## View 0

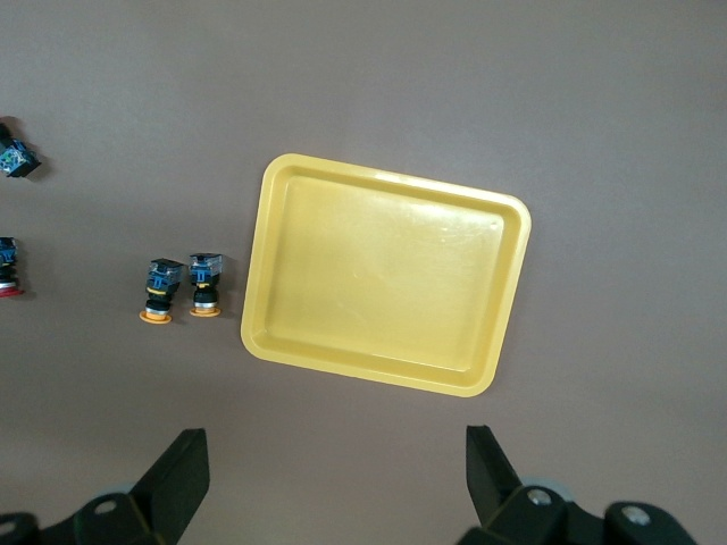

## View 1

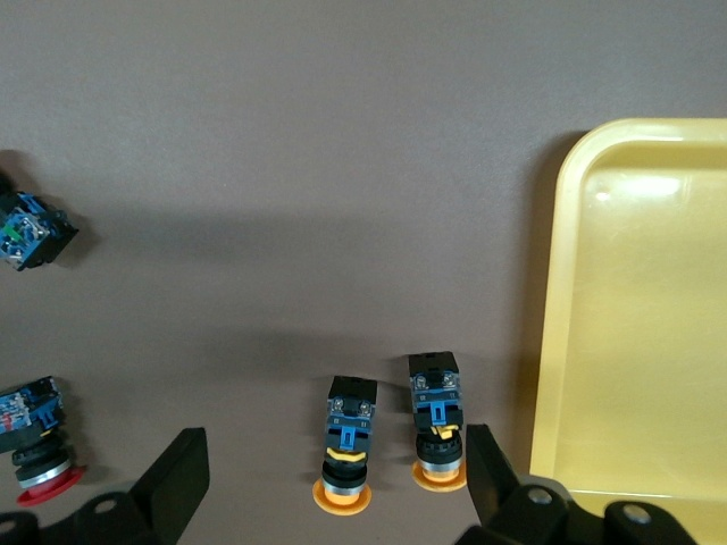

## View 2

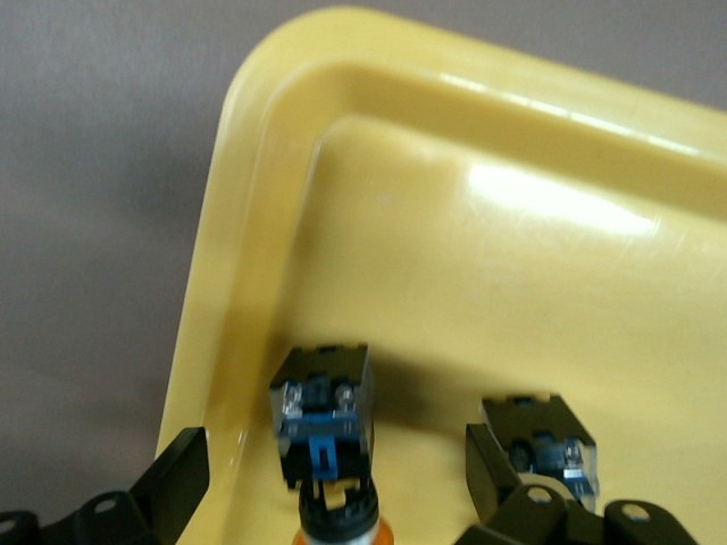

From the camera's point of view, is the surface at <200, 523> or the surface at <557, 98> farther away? The surface at <200, 523>.
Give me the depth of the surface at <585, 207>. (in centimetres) 15.0 centimeters.
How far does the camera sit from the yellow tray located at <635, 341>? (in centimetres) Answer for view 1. 27.7 centimeters.
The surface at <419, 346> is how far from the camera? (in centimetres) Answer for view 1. 28.9 centimeters.
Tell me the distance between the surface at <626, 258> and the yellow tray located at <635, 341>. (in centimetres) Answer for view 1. 5.4 centimeters.
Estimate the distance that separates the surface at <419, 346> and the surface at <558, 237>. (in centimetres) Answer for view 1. 10.9 centimeters.
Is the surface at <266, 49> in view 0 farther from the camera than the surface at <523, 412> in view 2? Yes.
